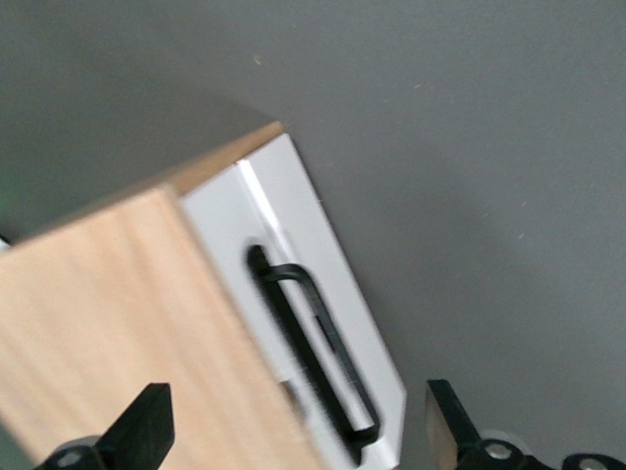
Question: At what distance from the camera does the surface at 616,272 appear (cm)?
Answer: About 40.8 centimetres.

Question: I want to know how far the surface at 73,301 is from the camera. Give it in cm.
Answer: About 29.9 centimetres.

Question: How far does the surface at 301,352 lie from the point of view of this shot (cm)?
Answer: About 32.9 centimetres.

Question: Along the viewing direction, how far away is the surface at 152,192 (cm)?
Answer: About 25.2 centimetres.

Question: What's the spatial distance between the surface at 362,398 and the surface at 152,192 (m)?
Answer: About 0.219 metres.

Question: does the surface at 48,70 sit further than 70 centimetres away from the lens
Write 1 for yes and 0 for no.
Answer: 0

